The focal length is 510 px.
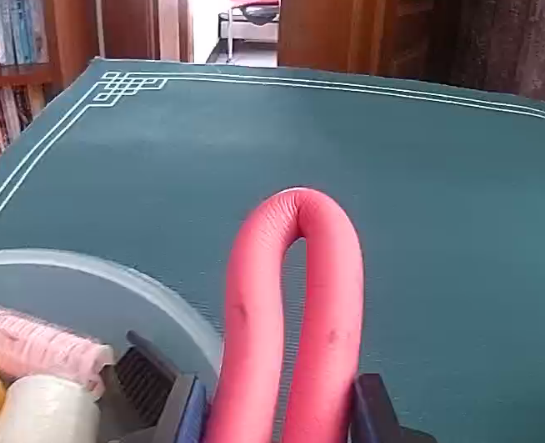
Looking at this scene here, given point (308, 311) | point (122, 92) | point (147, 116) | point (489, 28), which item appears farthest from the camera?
point (489, 28)

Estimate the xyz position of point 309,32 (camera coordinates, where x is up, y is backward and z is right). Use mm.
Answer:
(218, -560, 42)

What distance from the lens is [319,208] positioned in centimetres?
14.2

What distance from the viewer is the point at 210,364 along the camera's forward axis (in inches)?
7.09

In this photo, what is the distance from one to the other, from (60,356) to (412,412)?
0.484 feet

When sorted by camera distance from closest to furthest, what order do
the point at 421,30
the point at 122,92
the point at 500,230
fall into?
the point at 500,230
the point at 122,92
the point at 421,30

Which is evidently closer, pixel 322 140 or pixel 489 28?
pixel 322 140

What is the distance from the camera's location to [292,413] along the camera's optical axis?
0.108m

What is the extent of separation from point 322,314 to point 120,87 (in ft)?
1.394

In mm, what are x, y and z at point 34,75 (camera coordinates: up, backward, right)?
(335, -1033, -532)

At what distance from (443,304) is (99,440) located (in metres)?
0.181

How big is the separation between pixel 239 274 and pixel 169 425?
0.155 ft

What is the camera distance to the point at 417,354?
228 mm

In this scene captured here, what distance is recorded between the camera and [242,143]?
15.25 inches

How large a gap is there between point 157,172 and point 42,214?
0.282 feet

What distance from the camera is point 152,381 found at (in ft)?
0.563

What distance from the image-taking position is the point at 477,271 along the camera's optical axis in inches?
10.88

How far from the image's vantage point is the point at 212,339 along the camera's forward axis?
190 millimetres

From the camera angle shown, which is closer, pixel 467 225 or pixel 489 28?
pixel 467 225

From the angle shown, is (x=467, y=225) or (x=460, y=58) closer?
(x=467, y=225)

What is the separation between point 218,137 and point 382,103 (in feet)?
0.546

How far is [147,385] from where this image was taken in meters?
0.171

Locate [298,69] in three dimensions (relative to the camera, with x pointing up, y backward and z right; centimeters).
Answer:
(16.1, -52.5, 2.7)
